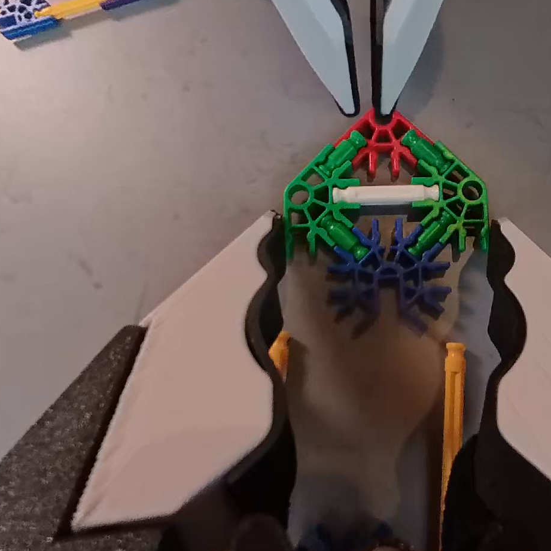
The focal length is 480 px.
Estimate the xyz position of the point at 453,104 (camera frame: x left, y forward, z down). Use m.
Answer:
(-0.062, 0.155, -0.059)

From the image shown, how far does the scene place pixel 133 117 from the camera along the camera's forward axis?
177 millimetres

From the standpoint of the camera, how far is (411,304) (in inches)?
5.69

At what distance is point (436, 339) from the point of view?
5.62 inches

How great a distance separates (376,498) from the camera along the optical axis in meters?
0.139

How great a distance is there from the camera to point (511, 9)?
0.156 meters

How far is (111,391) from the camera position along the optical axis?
3.46 inches

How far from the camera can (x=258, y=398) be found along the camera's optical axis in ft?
0.265

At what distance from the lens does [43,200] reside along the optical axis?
17.7 centimetres

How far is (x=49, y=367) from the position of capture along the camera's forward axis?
166 millimetres
